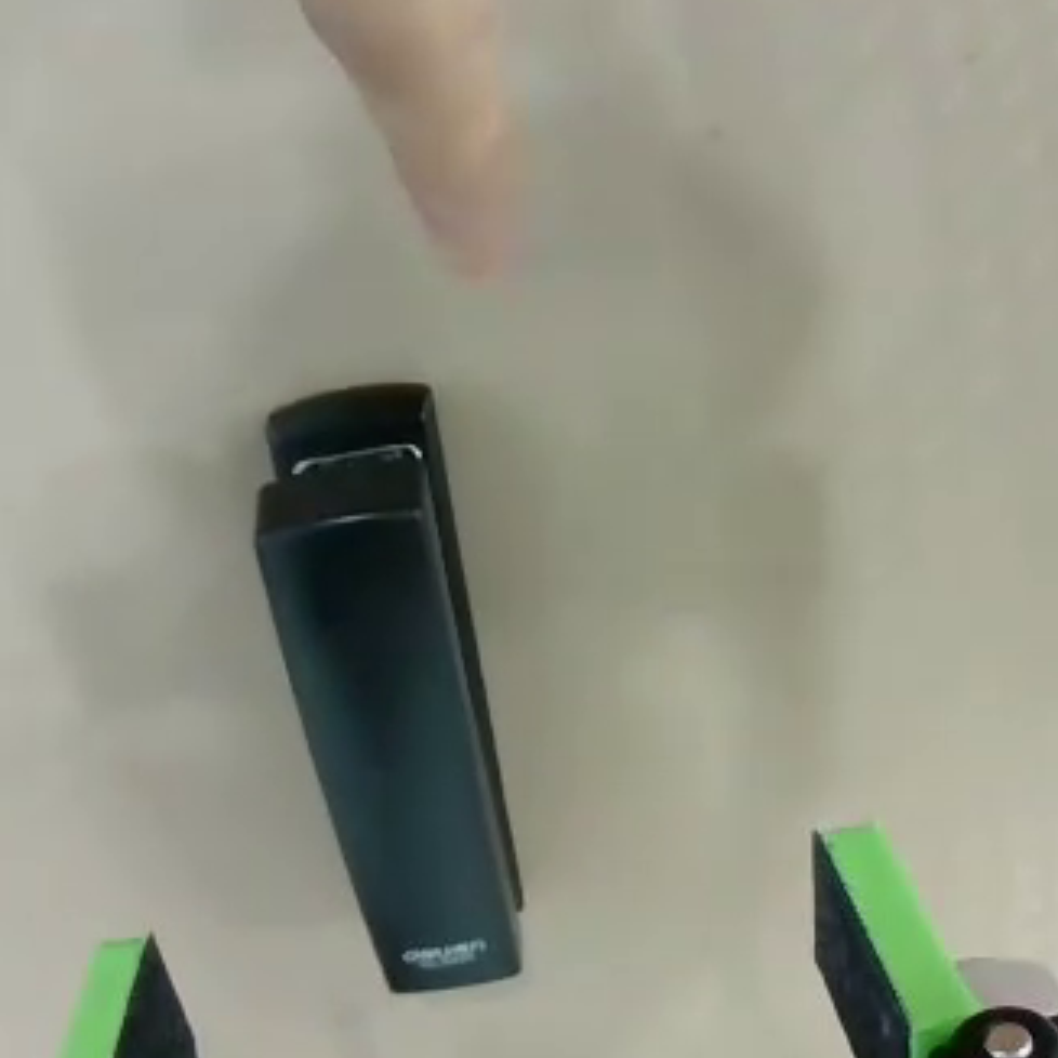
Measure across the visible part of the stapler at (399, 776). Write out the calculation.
Physical span ≈ 11.9 cm
Endpoints: (329, 394), (438, 988)
Span in pixels = √((438 − 329)² + (988 − 394)²) = 604 px
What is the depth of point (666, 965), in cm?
26.9
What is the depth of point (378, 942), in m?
0.221
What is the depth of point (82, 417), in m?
0.227
